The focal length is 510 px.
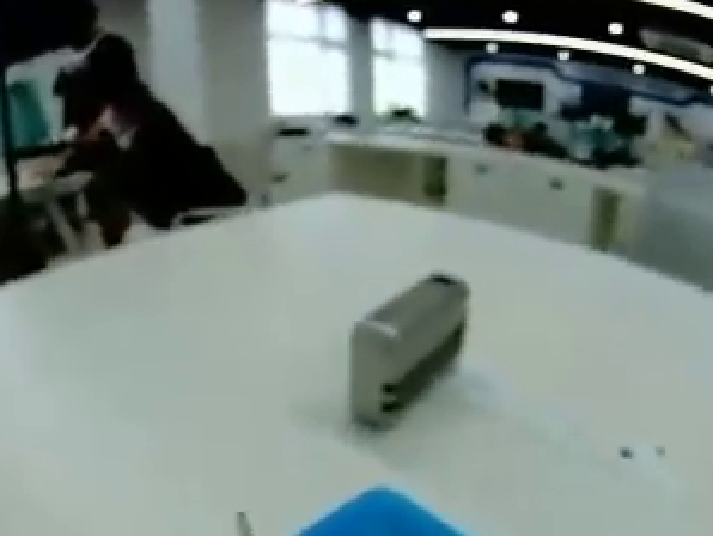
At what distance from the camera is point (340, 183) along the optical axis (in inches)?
120.83

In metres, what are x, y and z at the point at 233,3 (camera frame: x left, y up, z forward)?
(0.782, 2.032, 3.382)

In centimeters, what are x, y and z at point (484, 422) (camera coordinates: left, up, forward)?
(-8.7, -9.7, 31.8)

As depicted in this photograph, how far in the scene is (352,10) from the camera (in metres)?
5.354

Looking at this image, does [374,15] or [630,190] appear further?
[374,15]

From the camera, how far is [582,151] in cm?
462.3

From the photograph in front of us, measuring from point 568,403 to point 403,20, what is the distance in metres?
6.401

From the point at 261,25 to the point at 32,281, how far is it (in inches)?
144.45

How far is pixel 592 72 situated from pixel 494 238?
505.0 centimetres

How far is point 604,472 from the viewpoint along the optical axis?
275 millimetres

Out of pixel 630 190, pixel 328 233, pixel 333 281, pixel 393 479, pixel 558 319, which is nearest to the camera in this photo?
pixel 393 479

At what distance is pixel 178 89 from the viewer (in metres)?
3.429

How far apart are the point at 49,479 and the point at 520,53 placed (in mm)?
6439

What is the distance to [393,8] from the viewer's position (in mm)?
5578

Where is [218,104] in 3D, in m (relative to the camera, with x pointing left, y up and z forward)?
(0.931, 1.233, 3.500)

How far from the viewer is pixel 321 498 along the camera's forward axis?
0.794ft

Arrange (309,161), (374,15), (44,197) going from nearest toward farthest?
(44,197), (309,161), (374,15)

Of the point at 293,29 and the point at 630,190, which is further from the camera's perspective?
the point at 293,29

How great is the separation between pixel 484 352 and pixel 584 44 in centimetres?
576.5

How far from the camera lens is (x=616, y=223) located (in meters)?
2.619

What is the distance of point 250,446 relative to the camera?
0.916 ft

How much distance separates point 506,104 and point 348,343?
4.910m

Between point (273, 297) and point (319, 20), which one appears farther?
point (319, 20)
